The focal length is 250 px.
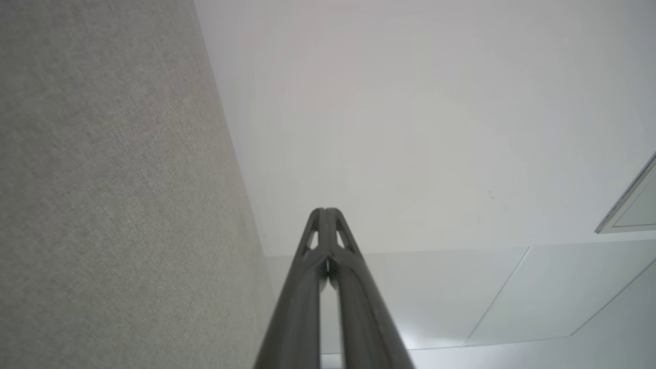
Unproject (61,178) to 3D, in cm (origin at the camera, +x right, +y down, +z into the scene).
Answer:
(-15.0, 0.1, 13.5)

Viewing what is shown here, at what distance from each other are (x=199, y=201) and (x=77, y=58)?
169 millimetres

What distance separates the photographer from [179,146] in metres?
0.250

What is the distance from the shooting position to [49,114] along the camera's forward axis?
0.129m

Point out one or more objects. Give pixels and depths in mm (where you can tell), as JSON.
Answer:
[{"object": "tabletop", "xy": [102, 205], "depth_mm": 161}, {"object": "wall", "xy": [410, 128]}]

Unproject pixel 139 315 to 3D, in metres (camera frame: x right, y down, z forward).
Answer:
(-0.144, 0.107, 0.187)

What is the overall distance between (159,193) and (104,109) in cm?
7.9

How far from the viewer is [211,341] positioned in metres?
0.293

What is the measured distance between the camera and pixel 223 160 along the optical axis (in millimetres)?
360

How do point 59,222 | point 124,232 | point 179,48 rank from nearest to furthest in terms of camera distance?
point 59,222 → point 124,232 → point 179,48

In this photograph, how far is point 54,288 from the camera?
130 mm

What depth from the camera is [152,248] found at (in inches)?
8.07

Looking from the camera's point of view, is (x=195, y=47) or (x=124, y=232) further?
(x=195, y=47)

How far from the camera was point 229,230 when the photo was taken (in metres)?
0.360

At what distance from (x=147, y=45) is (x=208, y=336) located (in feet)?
1.012

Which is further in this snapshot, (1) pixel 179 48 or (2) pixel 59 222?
(1) pixel 179 48

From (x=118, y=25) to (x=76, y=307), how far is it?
19.4 cm

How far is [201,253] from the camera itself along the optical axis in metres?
0.280
